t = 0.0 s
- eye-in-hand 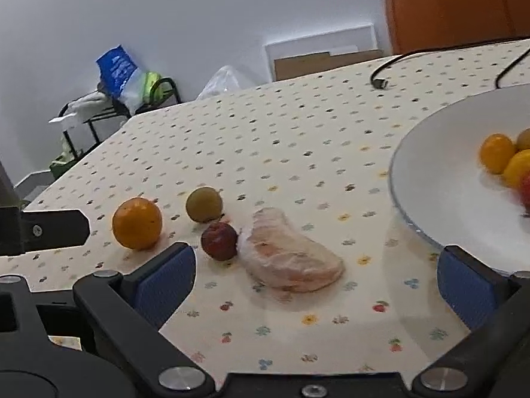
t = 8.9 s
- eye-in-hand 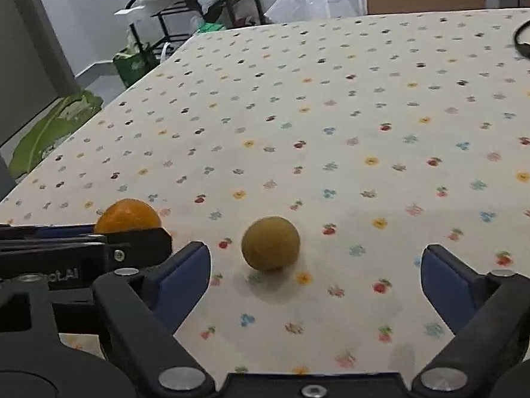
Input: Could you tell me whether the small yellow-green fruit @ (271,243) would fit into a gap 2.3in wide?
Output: yes
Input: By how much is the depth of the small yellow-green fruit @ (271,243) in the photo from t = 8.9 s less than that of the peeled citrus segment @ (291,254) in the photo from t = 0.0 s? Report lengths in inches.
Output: 1.6in
